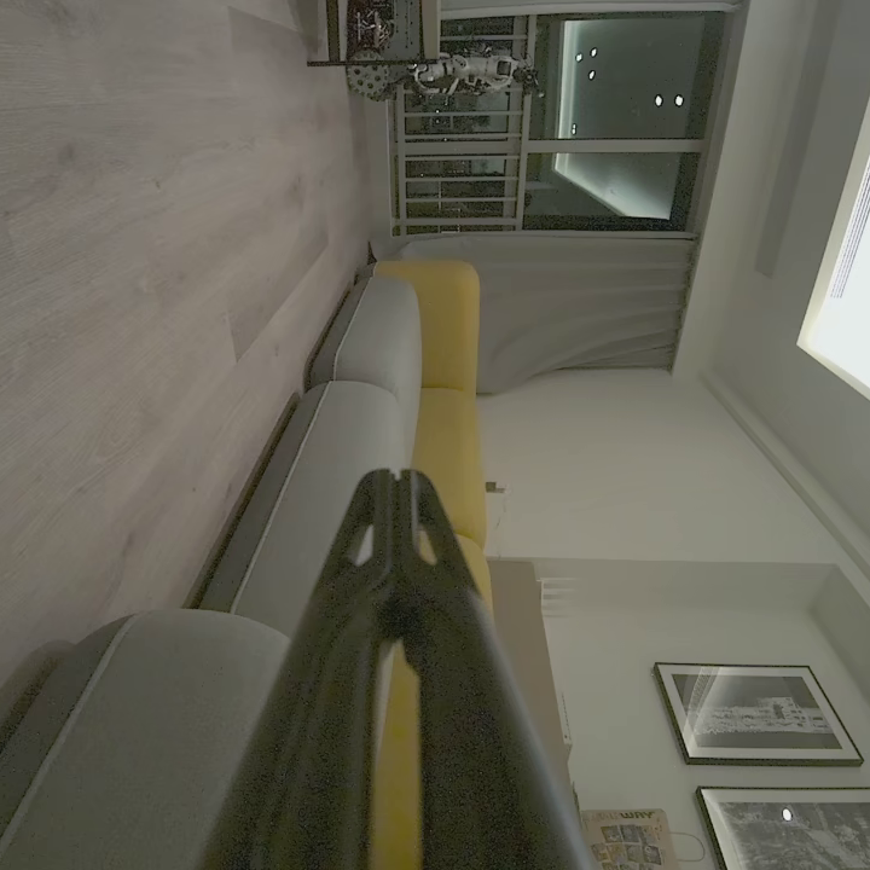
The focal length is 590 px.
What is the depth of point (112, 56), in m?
0.869
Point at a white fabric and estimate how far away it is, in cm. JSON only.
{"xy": [584, 291], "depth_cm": 397.3}
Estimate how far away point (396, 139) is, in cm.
383.9
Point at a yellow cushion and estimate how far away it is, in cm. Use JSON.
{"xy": [444, 279], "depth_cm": 309.0}
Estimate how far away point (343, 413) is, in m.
1.752
